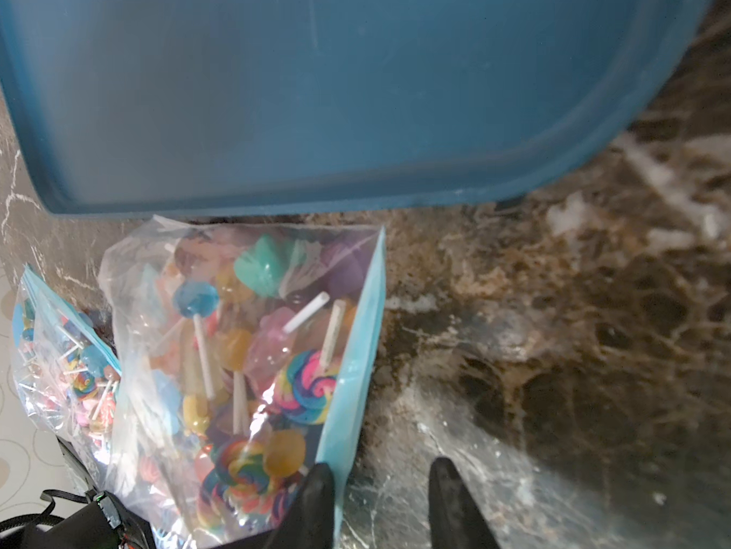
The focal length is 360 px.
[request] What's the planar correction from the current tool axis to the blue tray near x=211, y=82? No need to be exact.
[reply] In the end effector's frame, pointing the fingers straight at the blue tray near x=211, y=82 calls for a shift of 6cm to the left and 9cm up.
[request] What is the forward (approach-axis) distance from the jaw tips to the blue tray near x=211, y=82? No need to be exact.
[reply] For the fingertips to be even with the blue tray near x=211, y=82, the arm must advance 8cm.
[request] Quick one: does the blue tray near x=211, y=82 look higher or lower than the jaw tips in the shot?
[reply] The blue tray near x=211, y=82 is higher in the shot.
